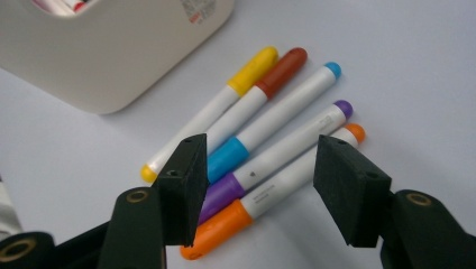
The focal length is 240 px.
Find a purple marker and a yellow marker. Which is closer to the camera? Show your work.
Purple marker: at (280, 156), depth ≈ 15.7 cm
Yellow marker: at (217, 105), depth ≈ 17.7 cm
Depths: 15.7 < 17.7
Answer: purple marker
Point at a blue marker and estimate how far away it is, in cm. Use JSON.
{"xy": [275, 120], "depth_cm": 16.8}
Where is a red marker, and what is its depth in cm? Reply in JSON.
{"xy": [255, 98], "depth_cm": 17.5}
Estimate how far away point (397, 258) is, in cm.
6.4
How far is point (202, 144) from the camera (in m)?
0.100
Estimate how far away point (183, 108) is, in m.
0.197
